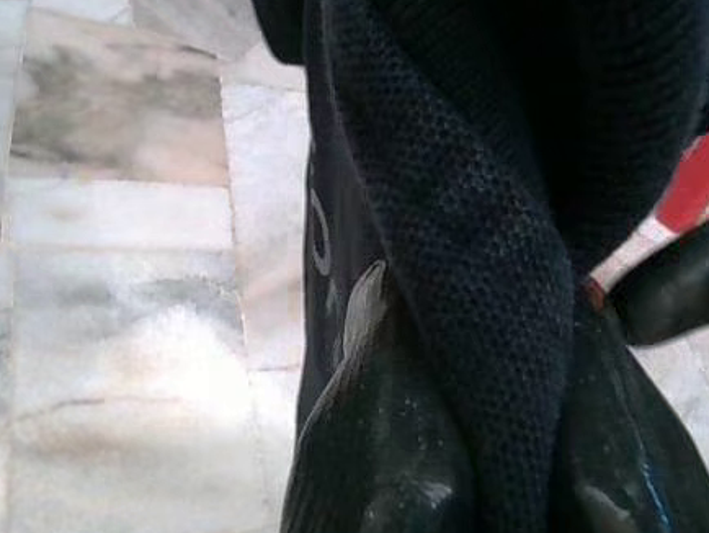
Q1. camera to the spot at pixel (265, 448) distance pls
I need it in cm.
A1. about 83.4 centimeters

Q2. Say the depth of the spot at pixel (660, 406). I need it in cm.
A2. about 6.1 centimeters

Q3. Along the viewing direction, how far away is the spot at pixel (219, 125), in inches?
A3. about 42.7 inches

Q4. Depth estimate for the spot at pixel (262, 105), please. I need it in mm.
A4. about 1113 millimeters

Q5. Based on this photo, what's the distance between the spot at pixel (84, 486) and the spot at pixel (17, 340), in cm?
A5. about 21.3 centimeters

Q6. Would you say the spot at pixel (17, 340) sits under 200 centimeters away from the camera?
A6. yes

